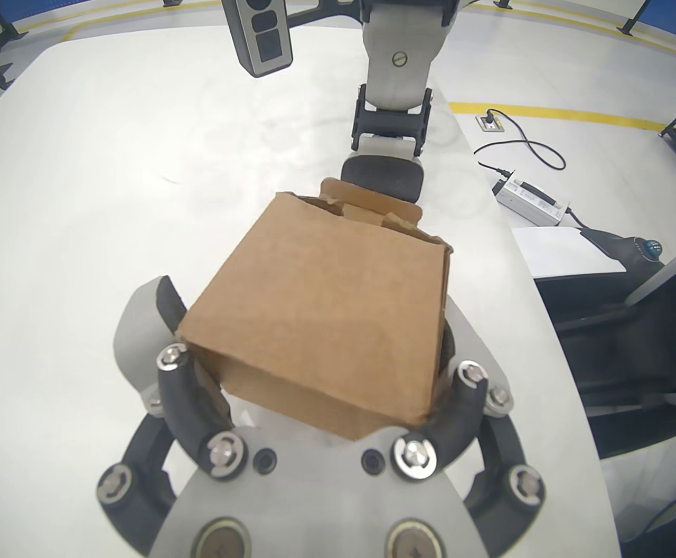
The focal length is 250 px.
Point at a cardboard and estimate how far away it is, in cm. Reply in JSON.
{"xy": [320, 322], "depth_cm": 8.9}
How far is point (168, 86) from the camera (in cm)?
28.9
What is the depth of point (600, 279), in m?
0.472
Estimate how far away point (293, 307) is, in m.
0.092
